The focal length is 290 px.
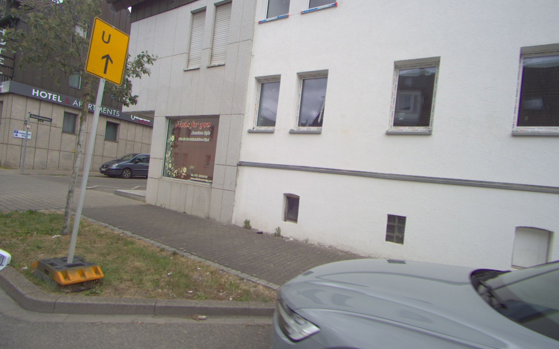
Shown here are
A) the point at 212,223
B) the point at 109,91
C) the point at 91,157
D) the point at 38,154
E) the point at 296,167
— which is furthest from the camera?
the point at 91,157

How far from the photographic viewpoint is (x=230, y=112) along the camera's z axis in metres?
7.66

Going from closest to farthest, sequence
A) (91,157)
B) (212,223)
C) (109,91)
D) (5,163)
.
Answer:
(109,91) → (212,223) → (5,163) → (91,157)

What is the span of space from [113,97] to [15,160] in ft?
54.5

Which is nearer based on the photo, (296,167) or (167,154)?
(296,167)

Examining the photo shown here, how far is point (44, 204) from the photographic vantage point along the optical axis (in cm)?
782

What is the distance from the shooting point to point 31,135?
56.5 feet

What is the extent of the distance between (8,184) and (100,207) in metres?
5.81

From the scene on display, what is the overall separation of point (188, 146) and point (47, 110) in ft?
48.3

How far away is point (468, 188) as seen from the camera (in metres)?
4.87

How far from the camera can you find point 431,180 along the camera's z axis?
17.0 ft

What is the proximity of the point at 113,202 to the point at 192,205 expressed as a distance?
9.34 ft

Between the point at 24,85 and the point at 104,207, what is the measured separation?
14.4 m

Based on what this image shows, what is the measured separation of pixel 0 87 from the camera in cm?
1669

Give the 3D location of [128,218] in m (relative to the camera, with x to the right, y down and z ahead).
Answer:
(-3.81, 0.86, 7.20)

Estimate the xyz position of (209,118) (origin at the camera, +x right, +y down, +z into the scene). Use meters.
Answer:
(-2.07, -1.79, 8.29)

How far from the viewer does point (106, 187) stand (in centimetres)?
1325

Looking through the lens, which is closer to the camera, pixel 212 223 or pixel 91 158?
pixel 212 223

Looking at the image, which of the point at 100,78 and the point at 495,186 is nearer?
the point at 100,78

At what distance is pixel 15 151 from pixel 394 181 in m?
20.9

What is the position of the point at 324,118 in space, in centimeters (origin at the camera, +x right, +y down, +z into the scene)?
(95, -134, 628)

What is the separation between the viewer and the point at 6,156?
53.6 ft

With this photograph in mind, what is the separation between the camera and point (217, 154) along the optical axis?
7827 millimetres
